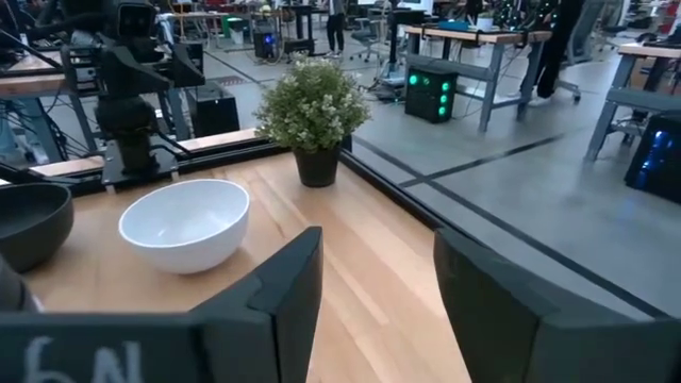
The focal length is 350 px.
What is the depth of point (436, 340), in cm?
34.5
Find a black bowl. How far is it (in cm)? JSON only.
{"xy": [36, 203], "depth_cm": 47.2}
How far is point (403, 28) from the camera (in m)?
3.475
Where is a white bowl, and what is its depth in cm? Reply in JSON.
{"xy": [183, 225], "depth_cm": 48.6}
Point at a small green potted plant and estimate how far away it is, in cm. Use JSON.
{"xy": [313, 111], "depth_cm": 52.3}
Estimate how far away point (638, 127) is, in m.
2.671
